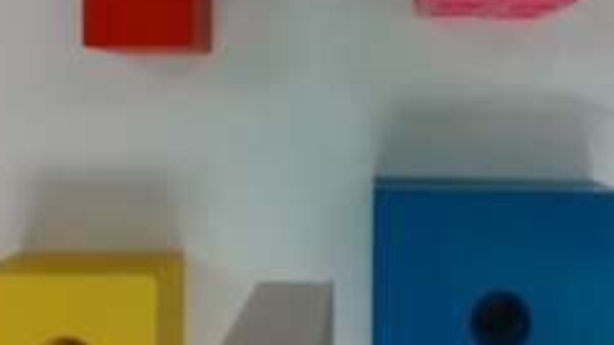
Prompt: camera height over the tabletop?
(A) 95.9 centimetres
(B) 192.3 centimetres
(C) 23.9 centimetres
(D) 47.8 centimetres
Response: C

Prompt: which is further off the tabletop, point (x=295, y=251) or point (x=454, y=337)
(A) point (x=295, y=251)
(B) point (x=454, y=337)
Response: B

